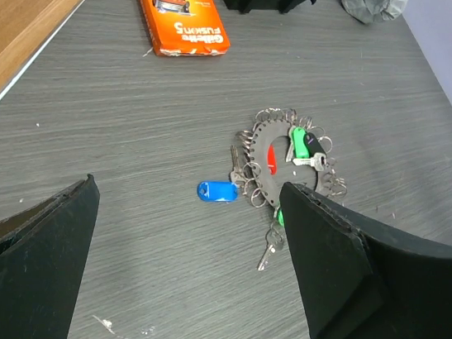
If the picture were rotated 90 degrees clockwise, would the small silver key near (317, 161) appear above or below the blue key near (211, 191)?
below
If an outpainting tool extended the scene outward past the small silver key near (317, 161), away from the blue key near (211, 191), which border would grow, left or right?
right
